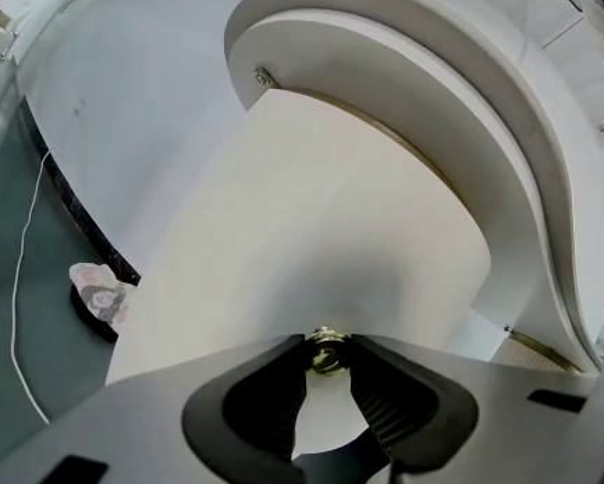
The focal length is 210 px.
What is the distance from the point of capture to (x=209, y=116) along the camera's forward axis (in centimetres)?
69.6

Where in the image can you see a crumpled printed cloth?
(99, 289)

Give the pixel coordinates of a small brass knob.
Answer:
(324, 355)

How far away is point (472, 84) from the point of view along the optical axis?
71 mm

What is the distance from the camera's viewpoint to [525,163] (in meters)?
0.078

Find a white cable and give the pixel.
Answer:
(14, 292)

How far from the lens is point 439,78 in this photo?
0.246ft

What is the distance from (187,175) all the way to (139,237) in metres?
0.307

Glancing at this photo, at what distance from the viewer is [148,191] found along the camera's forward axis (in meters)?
0.724

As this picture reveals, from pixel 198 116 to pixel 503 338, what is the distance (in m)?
1.297

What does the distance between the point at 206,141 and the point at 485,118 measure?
82.5cm

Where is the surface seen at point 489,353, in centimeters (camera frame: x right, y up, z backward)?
(55.5, -35.8, -45.1)

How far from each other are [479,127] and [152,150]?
3.225ft

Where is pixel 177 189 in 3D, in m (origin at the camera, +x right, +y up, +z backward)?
(-0.459, 0.184, -0.716)

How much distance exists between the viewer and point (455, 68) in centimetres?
7.0

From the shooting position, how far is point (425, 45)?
0.232 ft

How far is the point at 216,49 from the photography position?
680mm
